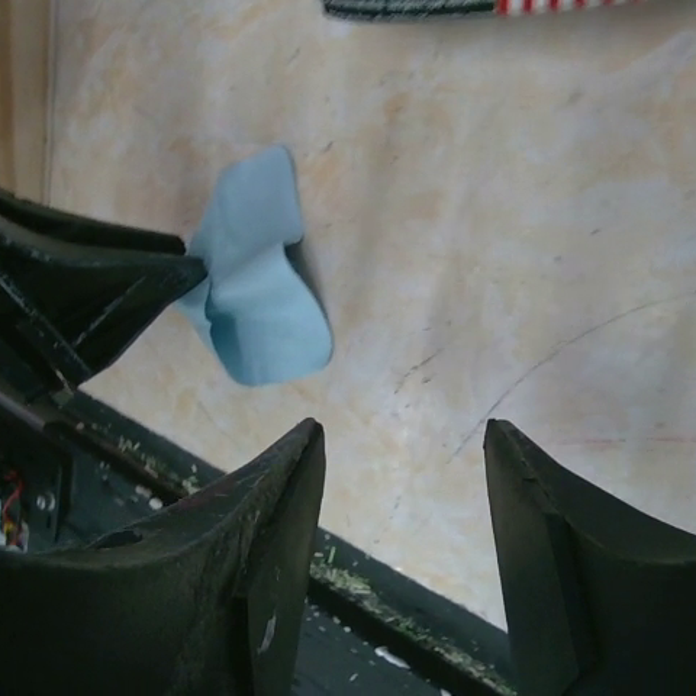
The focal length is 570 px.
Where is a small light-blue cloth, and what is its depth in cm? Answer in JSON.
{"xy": [255, 312], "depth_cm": 29.9}
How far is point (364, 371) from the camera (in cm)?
27.2
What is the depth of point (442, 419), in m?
0.251
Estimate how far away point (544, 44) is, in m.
0.218
